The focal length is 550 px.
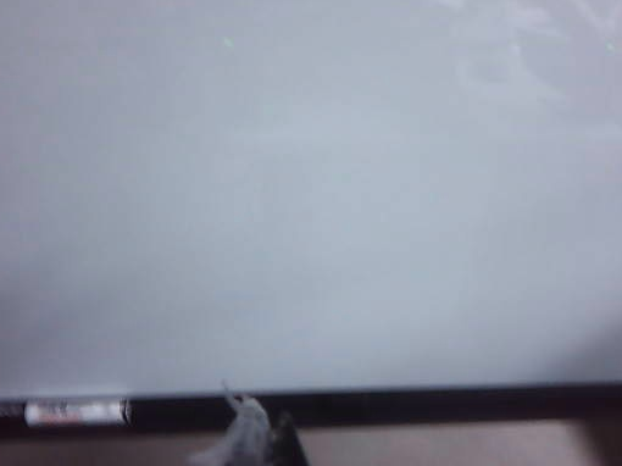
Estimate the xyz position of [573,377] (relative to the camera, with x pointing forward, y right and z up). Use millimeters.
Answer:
(485, 229, -126)

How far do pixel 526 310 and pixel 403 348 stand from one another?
0.102m

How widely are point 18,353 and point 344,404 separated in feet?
0.826

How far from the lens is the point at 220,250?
38.9 cm

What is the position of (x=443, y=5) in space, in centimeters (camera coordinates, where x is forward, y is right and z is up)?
(31.6, 7.7, 13.2)

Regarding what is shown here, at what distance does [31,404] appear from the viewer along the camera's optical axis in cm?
43.8

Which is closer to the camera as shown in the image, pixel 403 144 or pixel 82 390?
pixel 403 144

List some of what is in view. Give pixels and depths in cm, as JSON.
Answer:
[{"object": "marker pen", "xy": [55, 414], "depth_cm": 43.1}]

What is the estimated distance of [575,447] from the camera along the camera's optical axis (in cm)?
132.7

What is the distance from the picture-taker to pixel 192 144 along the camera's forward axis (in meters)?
0.347

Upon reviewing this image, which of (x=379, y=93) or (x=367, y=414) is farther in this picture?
(x=367, y=414)

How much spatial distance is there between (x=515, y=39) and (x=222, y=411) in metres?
0.344

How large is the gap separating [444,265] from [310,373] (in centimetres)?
14.2

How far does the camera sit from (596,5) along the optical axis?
324 mm

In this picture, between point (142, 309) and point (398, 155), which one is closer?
point (398, 155)

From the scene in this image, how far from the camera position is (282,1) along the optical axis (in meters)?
0.307

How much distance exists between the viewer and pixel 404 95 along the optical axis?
34.3 centimetres

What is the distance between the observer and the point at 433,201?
0.384 metres
